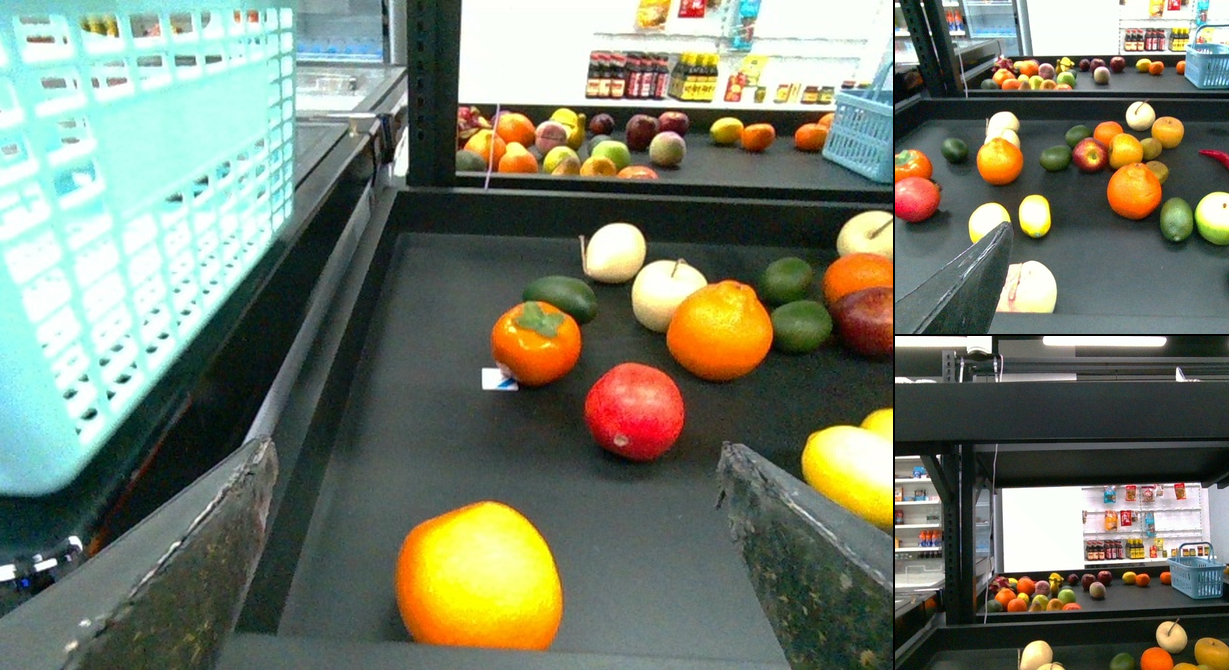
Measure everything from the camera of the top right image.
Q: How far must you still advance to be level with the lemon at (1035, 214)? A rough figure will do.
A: 30 centimeters.
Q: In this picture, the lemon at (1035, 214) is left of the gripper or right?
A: Left.
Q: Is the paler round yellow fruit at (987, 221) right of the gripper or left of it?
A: Left.
